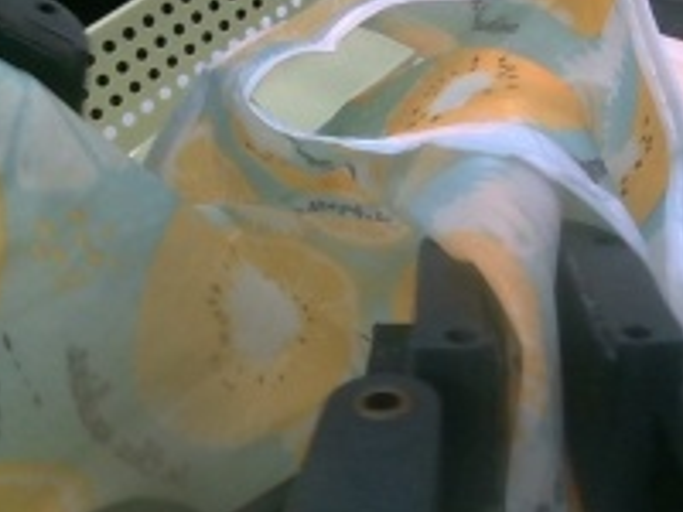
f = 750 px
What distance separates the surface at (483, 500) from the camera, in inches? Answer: Maybe 3in.
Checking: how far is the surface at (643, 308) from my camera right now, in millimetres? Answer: The surface at (643, 308) sits about 74mm away.
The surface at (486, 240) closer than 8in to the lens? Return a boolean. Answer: True
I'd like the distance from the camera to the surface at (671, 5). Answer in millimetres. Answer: Its depth is about 1506mm.
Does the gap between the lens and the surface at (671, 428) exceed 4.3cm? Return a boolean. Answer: True
